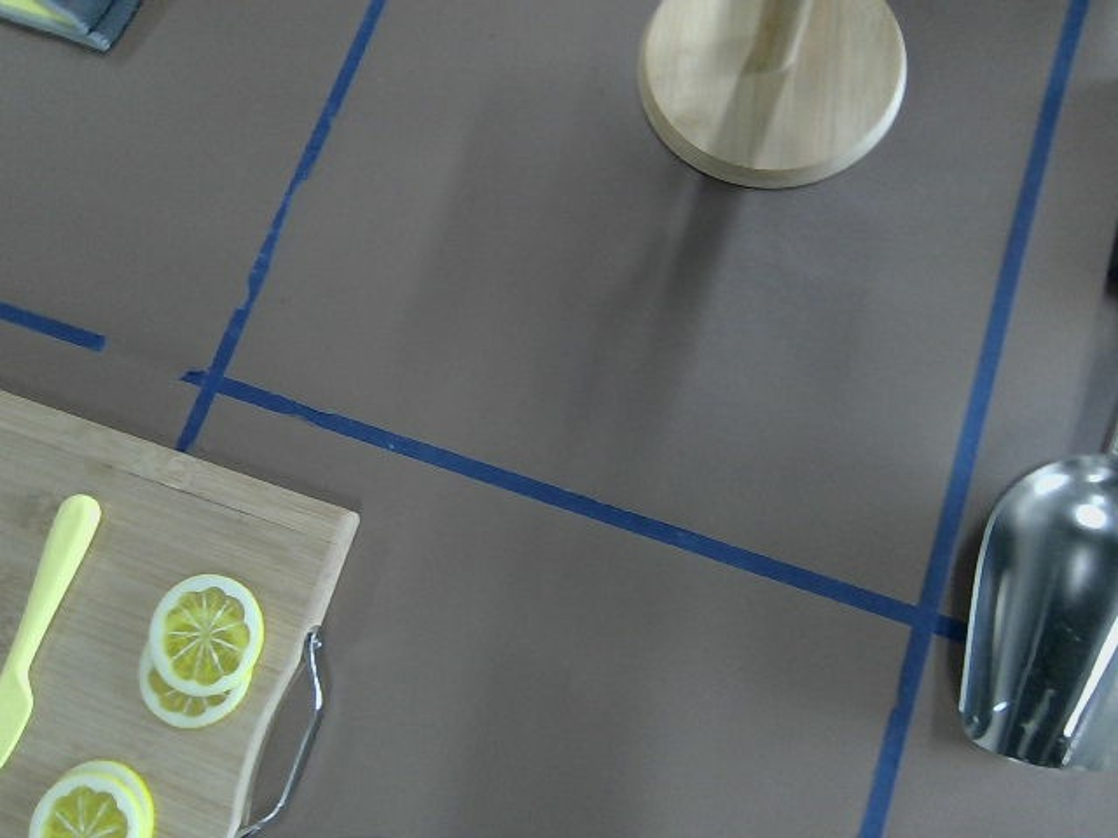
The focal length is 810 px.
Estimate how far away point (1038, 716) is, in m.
0.367
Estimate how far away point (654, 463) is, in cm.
42.8
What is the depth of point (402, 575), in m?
0.427
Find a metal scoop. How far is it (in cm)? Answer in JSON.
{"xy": [1038, 702], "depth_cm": 36.7}
